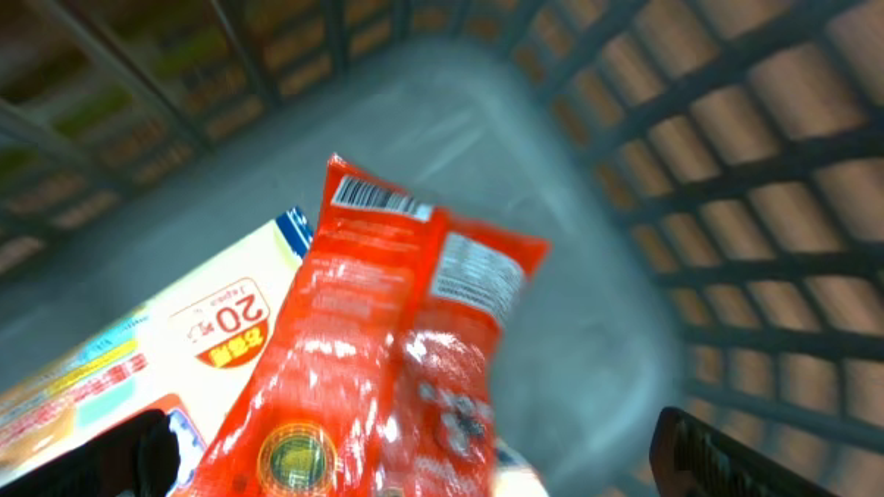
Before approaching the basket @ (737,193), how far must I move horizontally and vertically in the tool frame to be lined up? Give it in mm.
right by 109, up by 24
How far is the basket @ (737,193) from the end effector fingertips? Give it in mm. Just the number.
138
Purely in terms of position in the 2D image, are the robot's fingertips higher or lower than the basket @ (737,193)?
lower
